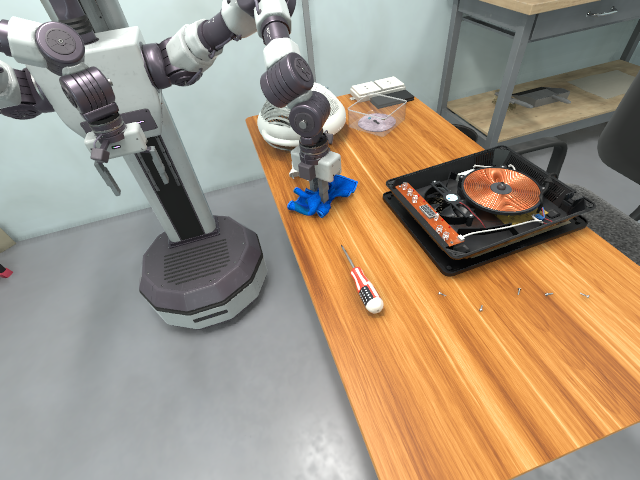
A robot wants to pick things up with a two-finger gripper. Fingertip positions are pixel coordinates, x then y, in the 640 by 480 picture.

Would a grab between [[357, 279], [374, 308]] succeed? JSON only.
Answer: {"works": false, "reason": "too_narrow"}

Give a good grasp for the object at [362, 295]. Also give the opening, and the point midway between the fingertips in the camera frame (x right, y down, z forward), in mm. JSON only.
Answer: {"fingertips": [[352, 297], [377, 287]], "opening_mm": 52, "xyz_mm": [86, 99, 659]}

